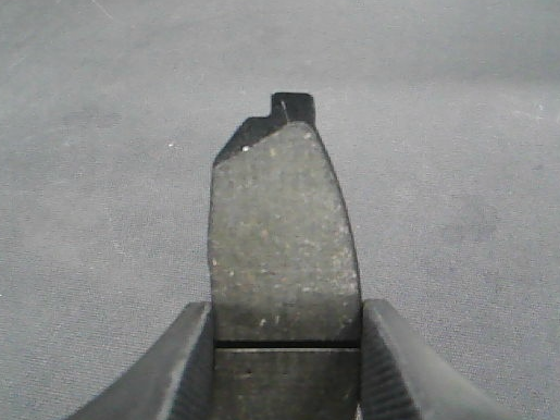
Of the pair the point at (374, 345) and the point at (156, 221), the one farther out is the point at (156, 221).
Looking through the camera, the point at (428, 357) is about 90 millimeters away.
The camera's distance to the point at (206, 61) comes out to 716 millimeters.
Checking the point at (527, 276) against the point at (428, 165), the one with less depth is the point at (527, 276).
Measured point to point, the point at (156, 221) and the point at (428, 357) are 434 millimeters apart.
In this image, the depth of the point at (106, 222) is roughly 506 millimeters.
